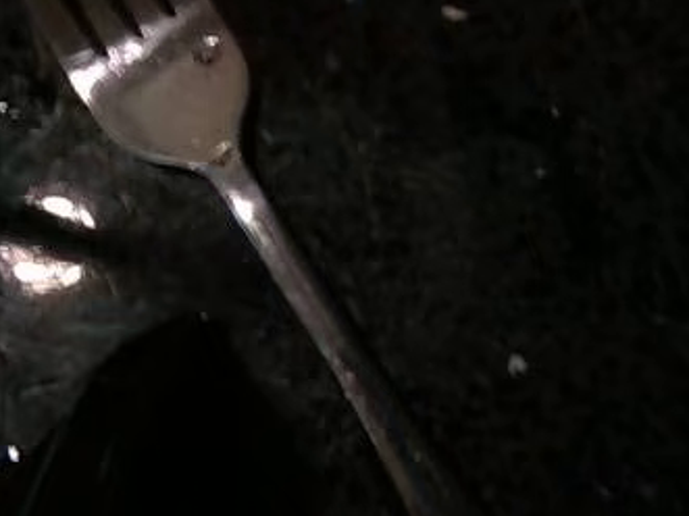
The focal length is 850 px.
viewer distance to the fork at (194,125)	11.6cm.
the spot at (7,165) camera range	12.0cm.
further back: the spot at (40,446) or the spot at (356,440)	The spot at (356,440).
sensor-to-spot at (57,388) distance	11.3cm.
the fork at (194,125) → the spot at (40,446) length	5.0cm.
